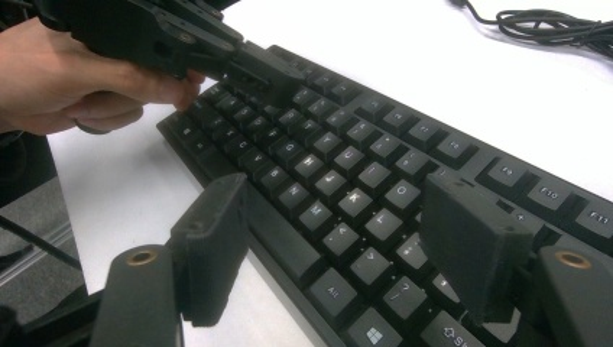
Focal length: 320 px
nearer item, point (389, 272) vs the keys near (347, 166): point (389, 272)
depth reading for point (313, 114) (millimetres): 210
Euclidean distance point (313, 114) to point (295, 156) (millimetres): 37
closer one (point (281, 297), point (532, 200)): point (532, 200)
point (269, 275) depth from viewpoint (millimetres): 167
